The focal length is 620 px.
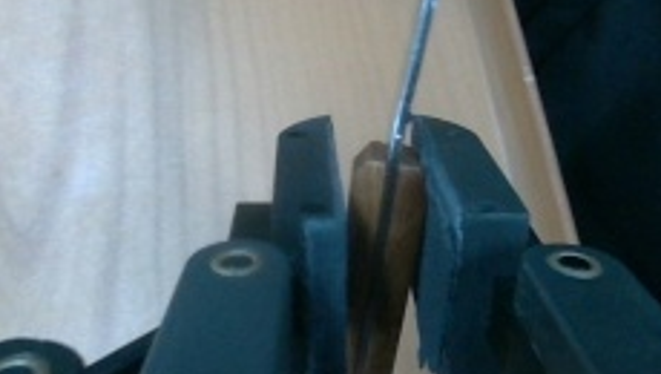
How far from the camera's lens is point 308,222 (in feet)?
0.253

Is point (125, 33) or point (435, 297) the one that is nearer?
point (435, 297)

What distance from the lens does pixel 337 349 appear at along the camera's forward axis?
7.9cm

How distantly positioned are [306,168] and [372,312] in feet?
0.077

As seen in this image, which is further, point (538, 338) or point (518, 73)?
point (518, 73)

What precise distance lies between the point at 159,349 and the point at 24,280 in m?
0.119

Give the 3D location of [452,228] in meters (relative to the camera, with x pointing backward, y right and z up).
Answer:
(-0.078, 0.015, -0.005)

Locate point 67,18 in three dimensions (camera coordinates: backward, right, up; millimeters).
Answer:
(-185, -77, 49)

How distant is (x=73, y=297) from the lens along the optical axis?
16.1cm

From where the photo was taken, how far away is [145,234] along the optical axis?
6.55 inches

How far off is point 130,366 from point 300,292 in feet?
0.072

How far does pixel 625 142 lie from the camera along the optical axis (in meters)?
0.181

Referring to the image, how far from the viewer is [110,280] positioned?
0.162 m

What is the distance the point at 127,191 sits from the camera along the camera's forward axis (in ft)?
0.557

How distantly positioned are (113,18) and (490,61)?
0.110m

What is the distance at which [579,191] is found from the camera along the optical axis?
0.187 m

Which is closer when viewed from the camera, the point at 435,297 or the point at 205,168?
the point at 435,297

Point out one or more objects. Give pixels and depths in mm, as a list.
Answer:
- brown wooden handle [372, 317]: 92 mm
